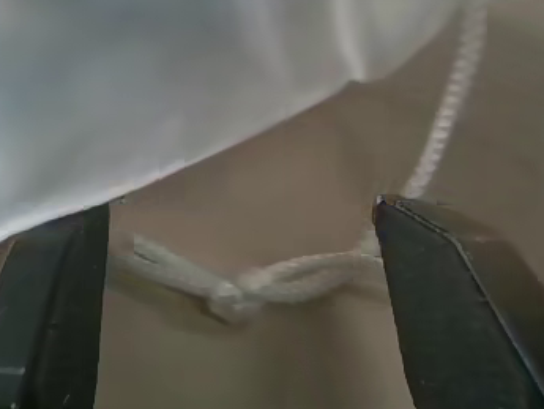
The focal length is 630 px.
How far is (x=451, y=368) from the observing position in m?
0.078

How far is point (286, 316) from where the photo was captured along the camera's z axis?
0.104 m

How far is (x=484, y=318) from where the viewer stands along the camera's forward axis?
71mm

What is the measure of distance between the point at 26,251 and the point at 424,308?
5.2 cm

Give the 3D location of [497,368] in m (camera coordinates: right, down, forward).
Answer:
(0.023, 0.017, 0.069)

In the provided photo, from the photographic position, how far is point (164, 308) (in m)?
0.107

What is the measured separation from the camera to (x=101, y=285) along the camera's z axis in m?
0.081

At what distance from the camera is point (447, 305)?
0.080 metres

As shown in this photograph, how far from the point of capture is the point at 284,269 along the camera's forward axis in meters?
0.103

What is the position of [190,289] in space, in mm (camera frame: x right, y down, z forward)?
(-14, 14, 105)

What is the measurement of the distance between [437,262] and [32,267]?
50mm

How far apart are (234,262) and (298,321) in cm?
1.4

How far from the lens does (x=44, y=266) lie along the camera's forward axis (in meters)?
0.071

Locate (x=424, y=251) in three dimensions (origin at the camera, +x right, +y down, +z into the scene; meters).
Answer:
(0.020, 0.006, 0.086)

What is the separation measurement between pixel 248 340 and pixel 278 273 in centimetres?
1.2

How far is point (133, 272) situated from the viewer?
106 mm
